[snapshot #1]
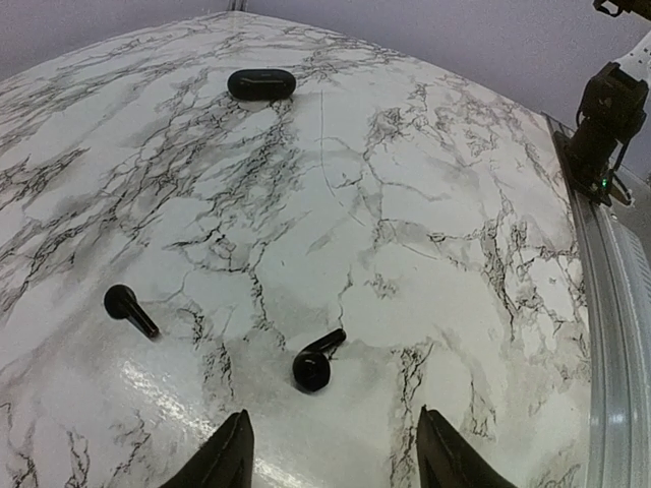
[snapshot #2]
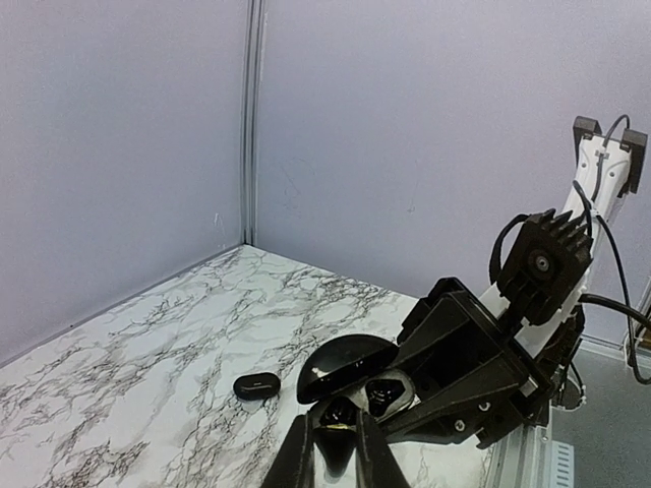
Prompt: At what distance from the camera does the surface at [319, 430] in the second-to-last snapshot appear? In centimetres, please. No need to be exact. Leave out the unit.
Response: 12

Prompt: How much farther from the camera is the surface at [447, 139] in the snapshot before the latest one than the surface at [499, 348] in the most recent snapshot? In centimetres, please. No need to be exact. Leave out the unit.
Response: 16

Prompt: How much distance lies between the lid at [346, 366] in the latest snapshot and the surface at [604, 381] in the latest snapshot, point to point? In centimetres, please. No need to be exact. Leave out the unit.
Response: 64

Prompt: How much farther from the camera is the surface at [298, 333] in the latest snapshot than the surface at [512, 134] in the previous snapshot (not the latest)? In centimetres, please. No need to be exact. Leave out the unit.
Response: 20

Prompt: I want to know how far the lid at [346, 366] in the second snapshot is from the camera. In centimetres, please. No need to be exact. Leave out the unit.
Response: 13

